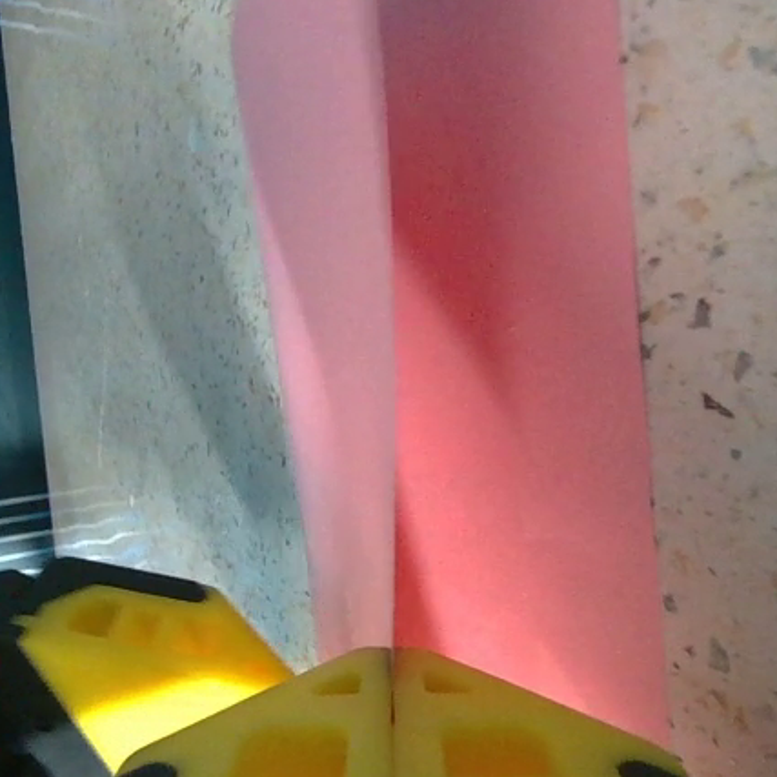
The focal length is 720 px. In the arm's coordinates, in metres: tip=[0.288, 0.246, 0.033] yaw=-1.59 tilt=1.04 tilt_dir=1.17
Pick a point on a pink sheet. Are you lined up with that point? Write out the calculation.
Pink sheet: at (528, 581)
Going straight down, the gripper lands at: (539, 637)
Gap right in the picture ≈ -0.003 m
Gap up in the picture ≈ 0.008 m
Picture right, in the arm's axes = (cos(yaw), sin(yaw)) = (cos(-1.59), sin(-1.59)) = (-0.019, -1.000)
Picture up, in the arm's axes = (-sin(yaw), cos(yaw)) = (1.000, -0.019)
Move = gap right × picture right + gap up × picture up = -0.003 × (-0.019, -1.000) + 0.008 × (1.000, -0.019) = (0.008, 0.003) m
New position = tip + move = (0.288, 0.246) + (0.008, 0.003) = (0.296, 0.249) m
Distance to move = √(0.008² + 0.003²) = 0.009 m
Lined up (within 0.02 m)? 0.009 < 0.02, so yes
